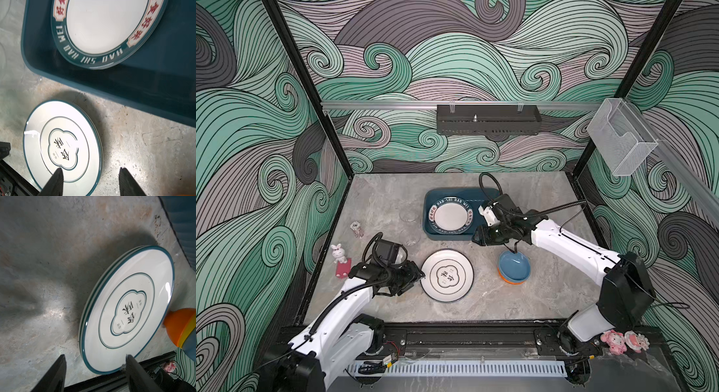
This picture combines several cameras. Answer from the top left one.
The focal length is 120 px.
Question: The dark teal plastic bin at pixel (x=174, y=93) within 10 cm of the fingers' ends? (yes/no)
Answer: No.

